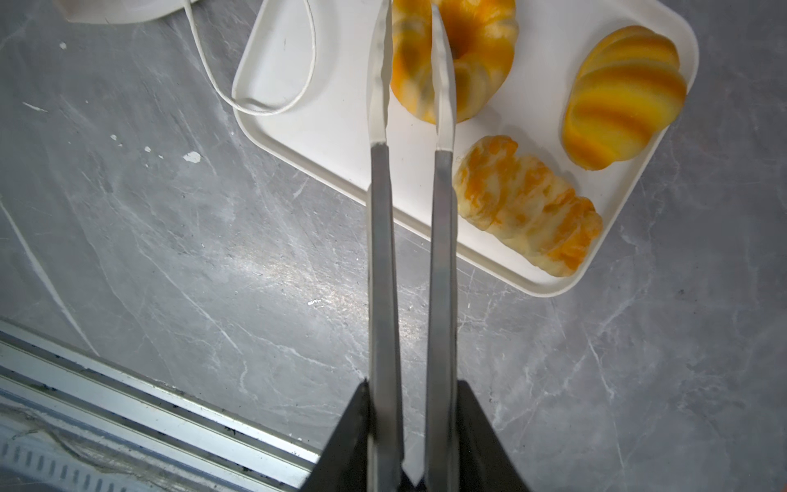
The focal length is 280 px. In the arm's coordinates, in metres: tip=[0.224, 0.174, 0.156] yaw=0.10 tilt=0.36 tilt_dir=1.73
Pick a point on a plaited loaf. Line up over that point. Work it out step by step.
Plaited loaf: at (528, 204)
Going straight down, the gripper lands at: (408, 395)
Error right in the image ≈ 0.077 m
Error up in the image ≈ 0.061 m
Image right, in the arm's axes = (cos(yaw), sin(yaw)) = (cos(0.10), sin(0.10)) = (0.995, 0.100)
Image up, in the arm's axes = (-sin(yaw), cos(yaw)) = (-0.100, 0.995)
Move = error right × image right + error up × image up = 0.077 × (0.995, 0.100) + 0.061 × (-0.100, 0.995) = (0.071, 0.068) m
Goal = tip + move = (0.224, 0.174) + (0.071, 0.068) = (0.295, 0.242) m
Distance to move = √(0.071² + 0.068²) = 0.098 m
Already lined up (within 0.02 m)? 0.098 ≥ 0.02, so no
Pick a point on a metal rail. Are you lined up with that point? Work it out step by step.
Metal rail: at (127, 405)
Going straight down, the gripper lands at: (408, 395)
Error right in the image ≈ -0.257 m
Error up in the image ≈ -0.106 m
Image right, in the arm's axes = (cos(yaw), sin(yaw)) = (cos(0.10), sin(0.10)) = (0.995, 0.100)
Image up, in the arm's axes = (-sin(yaw), cos(yaw)) = (-0.100, 0.995)
Move = error right × image right + error up × image up = -0.257 × (0.995, 0.100) + (-0.106) × (-0.100, 0.995) = (-0.245, -0.131) m
Goal = tip + move = (0.224, 0.174) + (-0.245, -0.131) = (-0.021, 0.043) m
Distance to move = √((-0.245)² + (-0.131)²) = 0.278 m
Lined up (within 0.02 m)? 0.278 ≥ 0.02, so no
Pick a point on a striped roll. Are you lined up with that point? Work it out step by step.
Striped roll: at (624, 93)
Going straight down, the gripper lands at: (408, 395)
Error right in the image ≈ 0.137 m
Error up in the image ≈ 0.127 m
Image right, in the arm's axes = (cos(yaw), sin(yaw)) = (cos(0.10), sin(0.10)) = (0.995, 0.100)
Image up, in the arm's axes = (-sin(yaw), cos(yaw)) = (-0.100, 0.995)
Move = error right × image right + error up × image up = 0.137 × (0.995, 0.100) + 0.127 × (-0.100, 0.995) = (0.124, 0.140) m
Goal = tip + move = (0.224, 0.174) + (0.124, 0.140) = (0.348, 0.314) m
Distance to move = √(0.124² + 0.140²) = 0.187 m
Lined up (within 0.02 m)? 0.187 ≥ 0.02, so no
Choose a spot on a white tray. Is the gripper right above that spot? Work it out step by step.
White tray: at (324, 127)
Going straight down, the gripper lands at: (408, 395)
Error right in the image ≈ -0.069 m
Error up in the image ≈ 0.118 m
Image right, in the arm's axes = (cos(yaw), sin(yaw)) = (cos(0.10), sin(0.10)) = (0.995, 0.100)
Image up, in the arm's axes = (-sin(yaw), cos(yaw)) = (-0.100, 0.995)
Move = error right × image right + error up × image up = -0.069 × (0.995, 0.100) + 0.118 × (-0.100, 0.995) = (-0.080, 0.111) m
Goal = tip + move = (0.224, 0.174) + (-0.080, 0.111) = (0.144, 0.285) m
Distance to move = √((-0.080)² + 0.111²) = 0.137 m
Lined up (within 0.02 m)? 0.137 ≥ 0.02, so no
